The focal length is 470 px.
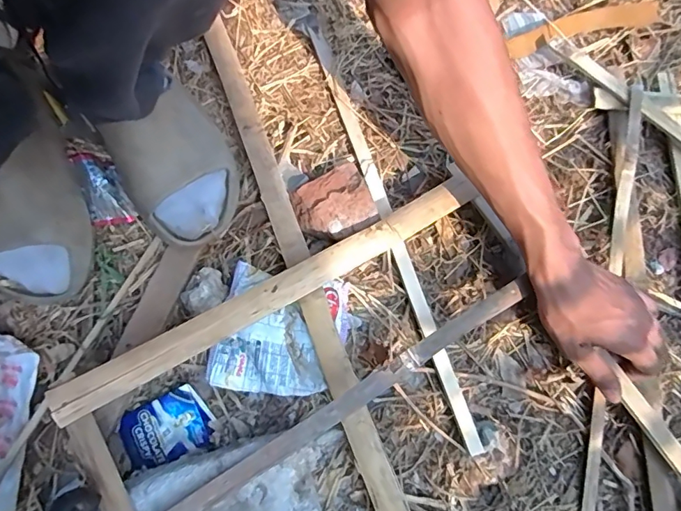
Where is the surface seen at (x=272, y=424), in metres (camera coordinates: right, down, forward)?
(-0.067, 0.167, 0.468)

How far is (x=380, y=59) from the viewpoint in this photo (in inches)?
21.64

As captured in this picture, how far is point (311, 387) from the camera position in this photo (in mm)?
461

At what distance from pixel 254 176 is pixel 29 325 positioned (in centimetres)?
27.4

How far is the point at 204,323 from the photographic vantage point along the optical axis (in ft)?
1.340

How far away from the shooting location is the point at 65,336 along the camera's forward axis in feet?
1.543

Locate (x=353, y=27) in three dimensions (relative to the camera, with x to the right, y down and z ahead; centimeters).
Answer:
(1.6, -26.8, 55.1)

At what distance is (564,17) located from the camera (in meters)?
0.568

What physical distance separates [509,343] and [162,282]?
0.361 meters

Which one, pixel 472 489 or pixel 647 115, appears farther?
pixel 647 115

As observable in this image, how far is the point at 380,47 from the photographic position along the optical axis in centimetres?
55.0

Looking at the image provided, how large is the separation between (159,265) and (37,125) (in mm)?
184

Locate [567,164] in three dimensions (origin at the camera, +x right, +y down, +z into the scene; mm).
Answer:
(250, -100, 515)

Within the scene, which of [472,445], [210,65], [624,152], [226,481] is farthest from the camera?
[210,65]

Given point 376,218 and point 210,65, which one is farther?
point 210,65

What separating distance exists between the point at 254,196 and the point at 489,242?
259mm

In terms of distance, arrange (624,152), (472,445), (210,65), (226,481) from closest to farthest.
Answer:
(226,481) → (472,445) → (624,152) → (210,65)

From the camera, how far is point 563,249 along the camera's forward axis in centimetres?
39.4

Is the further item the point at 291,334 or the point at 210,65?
the point at 210,65

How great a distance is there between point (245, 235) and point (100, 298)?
15.7 cm

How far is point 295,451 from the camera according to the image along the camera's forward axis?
15.57 inches

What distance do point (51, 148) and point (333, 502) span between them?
1.480 ft

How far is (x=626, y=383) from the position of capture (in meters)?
0.430
